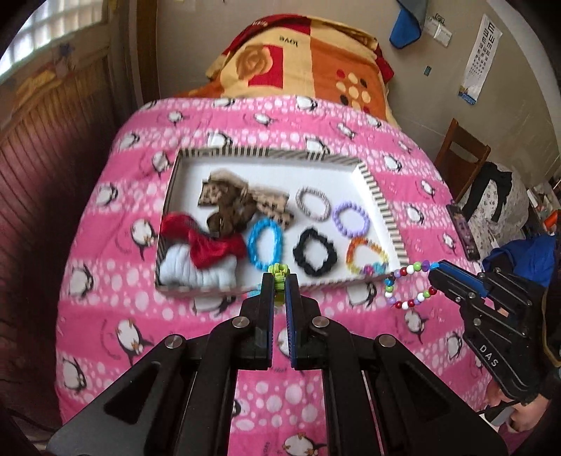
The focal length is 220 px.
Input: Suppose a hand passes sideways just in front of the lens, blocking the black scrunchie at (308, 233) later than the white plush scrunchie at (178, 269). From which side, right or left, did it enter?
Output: left
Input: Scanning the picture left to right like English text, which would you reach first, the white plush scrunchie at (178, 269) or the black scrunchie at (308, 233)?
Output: the white plush scrunchie
